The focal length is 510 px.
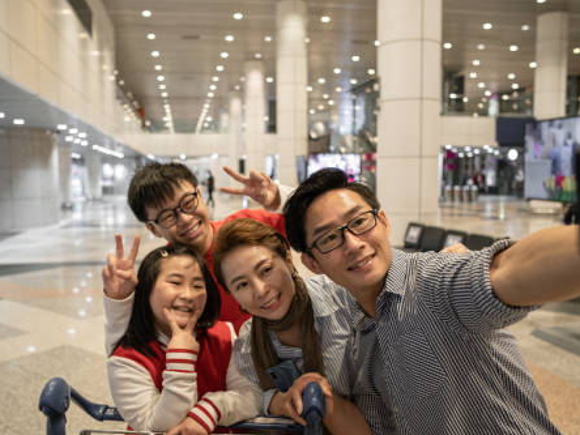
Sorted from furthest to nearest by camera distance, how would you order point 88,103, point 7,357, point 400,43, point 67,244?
point 88,103 → point 67,244 → point 400,43 → point 7,357

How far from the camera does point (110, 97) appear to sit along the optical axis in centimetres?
2293

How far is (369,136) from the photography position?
16.6 metres

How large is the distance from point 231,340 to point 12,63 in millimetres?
9554

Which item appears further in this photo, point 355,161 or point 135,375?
point 355,161

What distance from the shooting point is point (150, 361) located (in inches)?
74.7

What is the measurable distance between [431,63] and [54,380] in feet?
31.2

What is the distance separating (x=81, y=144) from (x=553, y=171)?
942 inches

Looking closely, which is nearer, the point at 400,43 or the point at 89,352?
the point at 89,352

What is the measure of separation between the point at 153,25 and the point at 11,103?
12.2 metres

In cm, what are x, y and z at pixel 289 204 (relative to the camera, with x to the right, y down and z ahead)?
(0, -4, 159)

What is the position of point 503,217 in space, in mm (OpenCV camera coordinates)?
(8503, 16, 20742)

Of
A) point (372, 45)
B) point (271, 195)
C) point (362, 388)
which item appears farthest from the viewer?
point (372, 45)

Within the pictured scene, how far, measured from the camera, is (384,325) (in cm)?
147

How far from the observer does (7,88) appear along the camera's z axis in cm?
992

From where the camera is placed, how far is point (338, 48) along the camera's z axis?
27.1 m

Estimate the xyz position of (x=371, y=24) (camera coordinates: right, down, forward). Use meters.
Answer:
(3.54, -8.43, 22.66)

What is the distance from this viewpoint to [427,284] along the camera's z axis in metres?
1.36

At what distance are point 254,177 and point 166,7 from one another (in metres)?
19.3

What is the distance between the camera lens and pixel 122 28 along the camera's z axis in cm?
2308

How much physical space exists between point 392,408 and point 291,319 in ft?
1.52

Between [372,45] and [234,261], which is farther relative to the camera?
[372,45]

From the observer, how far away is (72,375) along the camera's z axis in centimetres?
463
